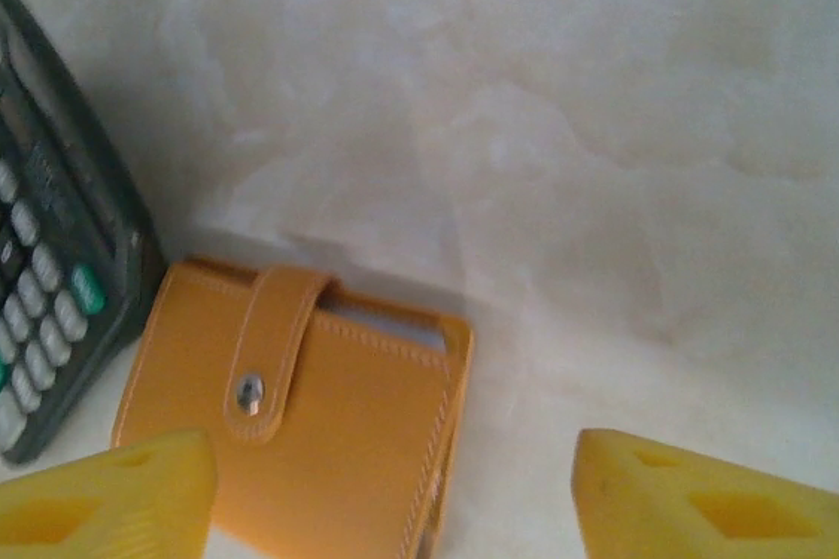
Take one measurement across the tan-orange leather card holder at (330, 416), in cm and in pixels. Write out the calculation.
Physical size ~ 7.3 cm
Opposite edges: (253, 545), (339, 286)
Size in pixels = sqrt((339 - 253)**2 + (545 - 286)**2) = 273 px
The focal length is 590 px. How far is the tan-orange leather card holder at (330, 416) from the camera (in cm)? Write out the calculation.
Distance = focal length * physical size / size in pixels = 590 * 7.3 / 273 = 15.8 cm
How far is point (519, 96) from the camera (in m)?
0.159
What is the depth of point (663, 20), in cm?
14.4
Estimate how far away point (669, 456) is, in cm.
7.9
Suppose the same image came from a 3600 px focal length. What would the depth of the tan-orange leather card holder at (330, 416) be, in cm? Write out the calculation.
Distance = focal length * physical size / size in pixels = 3600 * 7.3 / 273 = 96.3 cm
